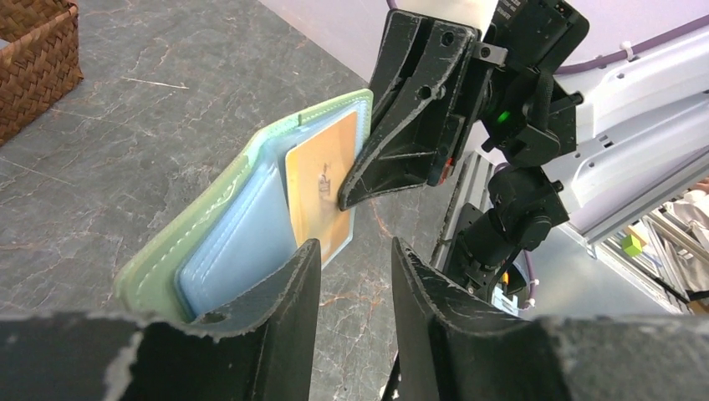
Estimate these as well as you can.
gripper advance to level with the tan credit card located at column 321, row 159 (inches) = 1.6
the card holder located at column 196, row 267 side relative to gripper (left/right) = left
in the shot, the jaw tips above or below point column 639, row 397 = above
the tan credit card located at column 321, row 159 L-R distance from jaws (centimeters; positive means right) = -1.6
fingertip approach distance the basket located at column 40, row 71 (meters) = 0.190
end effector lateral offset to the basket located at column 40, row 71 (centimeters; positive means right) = -25.9
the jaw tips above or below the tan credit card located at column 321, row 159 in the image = below
